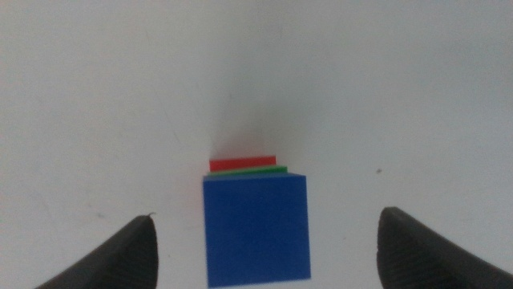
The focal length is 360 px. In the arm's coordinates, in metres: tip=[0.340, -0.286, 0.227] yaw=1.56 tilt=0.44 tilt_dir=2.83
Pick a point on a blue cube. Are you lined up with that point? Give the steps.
Blue cube: at (256, 229)
Going straight down, the gripper lands at: (251, 208)
Error right in the image ≈ 0.002 m
Error up in the image ≈ -0.011 m
Image right, in the arm's axes = (cos(yaw), sin(yaw)) = (cos(1.56), sin(1.56)) = (0.011, 1.000)
Image up, in the arm's axes = (-sin(yaw), cos(yaw)) = (-1.000, 0.011)
Move = error right * image right + error up * image up = 0.002 * (0.011, 1.000) + (-0.011) * (-1.000, 0.011) = (0.011, 0.002) m
Target = tip + move = (0.340, -0.286) + (0.011, 0.002) = (0.351, -0.284) m
Distance to move = sqrt(0.011^2 + 0.002^2) = 0.011 m
Lined up (within 0.02 m)? 0.011 < 0.02, so yes
